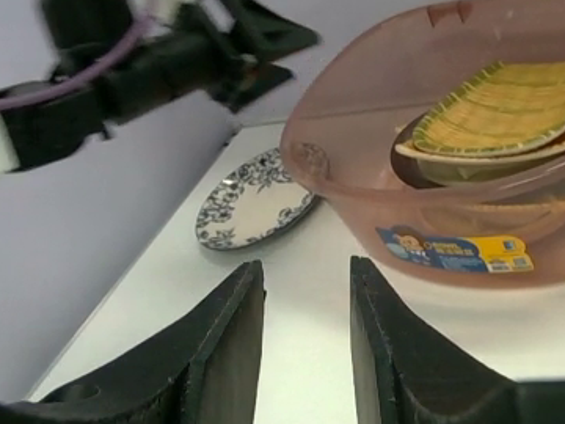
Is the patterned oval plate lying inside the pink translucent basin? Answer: No, the patterned plate is on the white surface outside the basin.
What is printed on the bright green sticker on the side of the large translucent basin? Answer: The sticker is blue and yellow rather than green, and it shows a cartoon figure along with some printed text.
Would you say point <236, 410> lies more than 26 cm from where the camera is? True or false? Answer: False.
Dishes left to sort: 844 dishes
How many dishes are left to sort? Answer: There are 844 dishes left to sort.
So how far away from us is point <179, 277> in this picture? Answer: It's roughly 88.3 cm from the lens.
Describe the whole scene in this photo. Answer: A white surface holds a plate with a dark floral pattern and a large pinkish translucent basin containing a yellow-green woven-looking item and other dishes. Two dark gripper fingers reach in from the bottom, and another dark gripper with a purplish cable appears blurred at the upper left.
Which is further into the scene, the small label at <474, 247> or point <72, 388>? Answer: My answer is the small label at <474, 247>.
